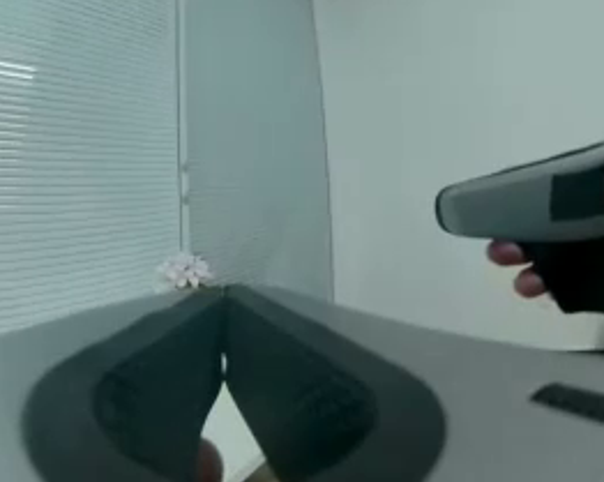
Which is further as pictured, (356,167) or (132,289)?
(356,167)

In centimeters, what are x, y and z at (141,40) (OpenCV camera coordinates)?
(-50.1, -62.2, 89.1)

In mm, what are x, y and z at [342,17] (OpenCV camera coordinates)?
(306, -1324, 1846)

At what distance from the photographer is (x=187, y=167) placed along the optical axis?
1.132 m

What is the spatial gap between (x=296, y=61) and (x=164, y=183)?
1063 mm

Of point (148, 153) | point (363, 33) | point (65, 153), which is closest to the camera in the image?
point (65, 153)

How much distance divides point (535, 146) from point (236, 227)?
153.0cm

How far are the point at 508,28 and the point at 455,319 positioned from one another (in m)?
1.542

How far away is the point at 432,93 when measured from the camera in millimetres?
1759

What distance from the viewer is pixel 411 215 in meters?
1.951

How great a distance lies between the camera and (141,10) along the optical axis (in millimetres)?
865

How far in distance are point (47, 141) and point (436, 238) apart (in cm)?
184.8

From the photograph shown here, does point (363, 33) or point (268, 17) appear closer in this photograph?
point (268, 17)

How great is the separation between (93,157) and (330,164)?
146.4cm

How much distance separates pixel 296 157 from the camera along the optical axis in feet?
5.644

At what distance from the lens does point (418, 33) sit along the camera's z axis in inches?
67.02

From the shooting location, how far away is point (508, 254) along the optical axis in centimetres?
19.2

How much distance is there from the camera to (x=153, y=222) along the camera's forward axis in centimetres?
104.6

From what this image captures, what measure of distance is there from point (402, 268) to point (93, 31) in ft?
6.143

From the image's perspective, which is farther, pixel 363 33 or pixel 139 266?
pixel 363 33

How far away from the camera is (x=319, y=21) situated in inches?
72.58

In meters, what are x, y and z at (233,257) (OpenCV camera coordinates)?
(-0.263, 0.069, 1.394)

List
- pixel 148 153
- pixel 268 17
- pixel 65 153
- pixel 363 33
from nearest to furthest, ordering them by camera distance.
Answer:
pixel 65 153, pixel 148 153, pixel 268 17, pixel 363 33
